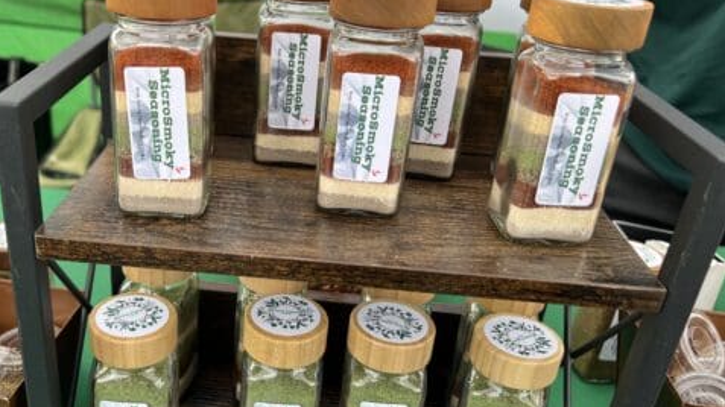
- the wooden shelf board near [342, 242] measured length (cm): 27.7
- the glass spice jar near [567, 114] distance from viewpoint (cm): 46.6
